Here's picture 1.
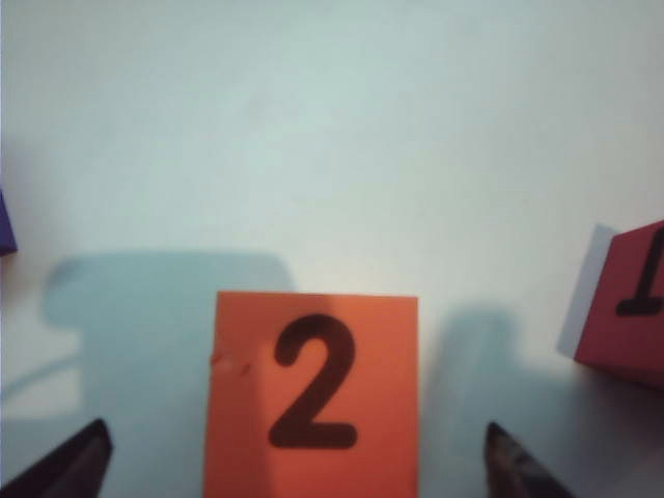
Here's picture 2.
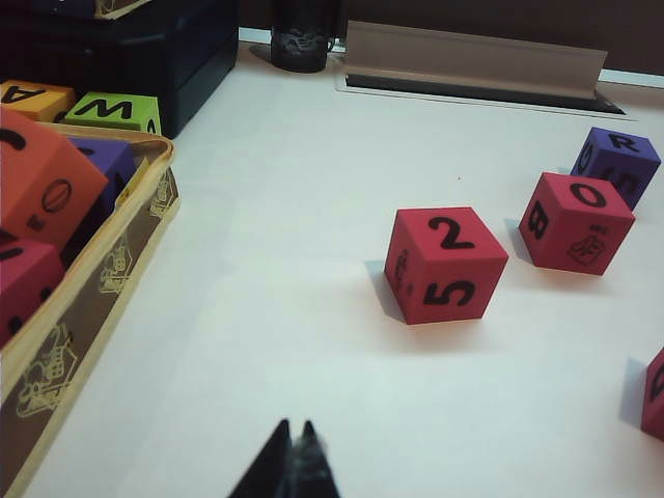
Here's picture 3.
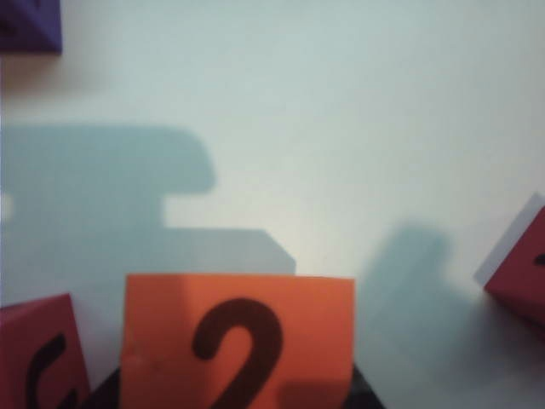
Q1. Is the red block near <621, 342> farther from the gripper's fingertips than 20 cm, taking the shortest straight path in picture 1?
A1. no

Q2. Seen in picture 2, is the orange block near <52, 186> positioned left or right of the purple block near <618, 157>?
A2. left

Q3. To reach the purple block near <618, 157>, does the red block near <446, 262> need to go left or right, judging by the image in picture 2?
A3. right

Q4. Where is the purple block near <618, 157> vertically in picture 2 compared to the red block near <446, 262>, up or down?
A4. up

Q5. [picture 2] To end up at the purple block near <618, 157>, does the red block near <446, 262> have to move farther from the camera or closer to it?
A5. farther

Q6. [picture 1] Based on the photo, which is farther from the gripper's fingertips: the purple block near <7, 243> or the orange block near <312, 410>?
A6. the purple block

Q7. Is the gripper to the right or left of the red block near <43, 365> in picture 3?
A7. right

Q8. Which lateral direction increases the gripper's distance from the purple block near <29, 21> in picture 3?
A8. right

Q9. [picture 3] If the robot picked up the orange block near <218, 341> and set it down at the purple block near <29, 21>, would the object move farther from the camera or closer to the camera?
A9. farther

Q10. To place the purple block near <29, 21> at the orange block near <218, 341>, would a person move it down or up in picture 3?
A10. down

